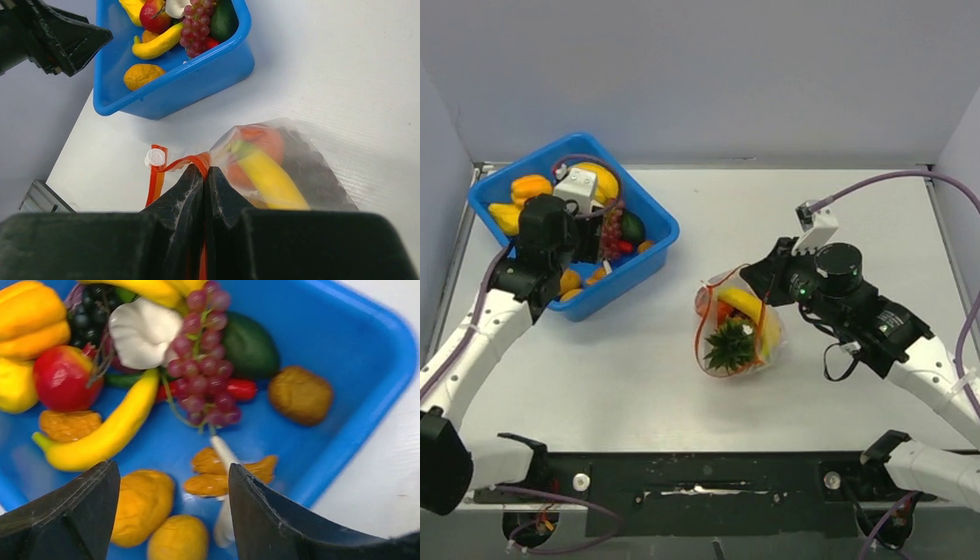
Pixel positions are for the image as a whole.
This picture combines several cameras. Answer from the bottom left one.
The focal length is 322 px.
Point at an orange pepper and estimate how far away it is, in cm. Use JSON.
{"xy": [22, 317], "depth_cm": 32.3}
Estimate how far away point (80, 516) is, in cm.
9.6
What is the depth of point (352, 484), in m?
0.328
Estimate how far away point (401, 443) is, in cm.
32.9
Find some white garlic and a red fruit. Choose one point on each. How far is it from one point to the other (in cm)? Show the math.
White garlic: pixel (143, 329), depth ≈ 31.7 cm
Red fruit: pixel (61, 378), depth ≈ 33.4 cm
Difference across the image ≈ 9.8 cm
Depth difference = 33.4 - 31.7 = 1.7 cm
Straight-line distance = sqrt(difference across the image^2 + depth difference^2) = sqrt(9.8^2 + 1.7^2) = 9.9 cm
